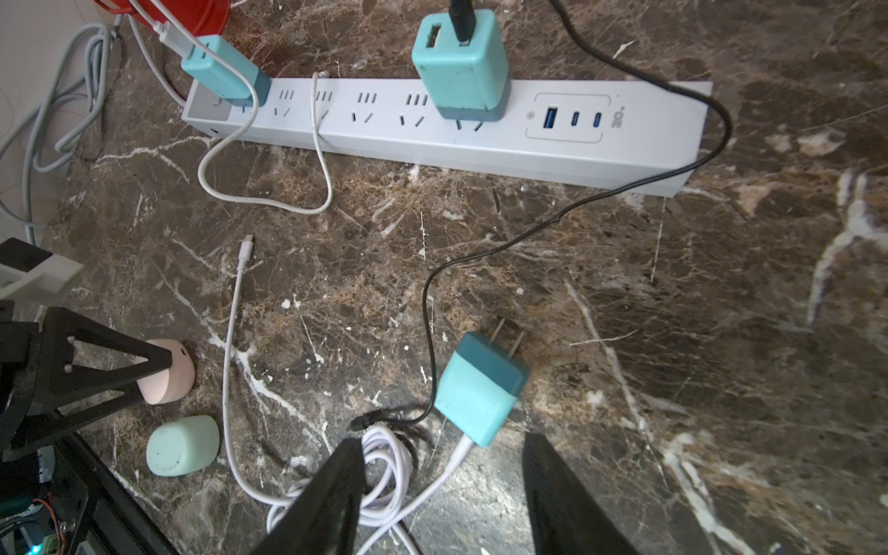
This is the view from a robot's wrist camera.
Prompt: To crop the power strip out of the photo while keeping the loose adapter, which edge should you trim from: top or bottom?
Response: top

Prompt: Going from the top of the image toward the bottom, which do you get to later: the power strip or the loose adapter?
Response: the loose adapter

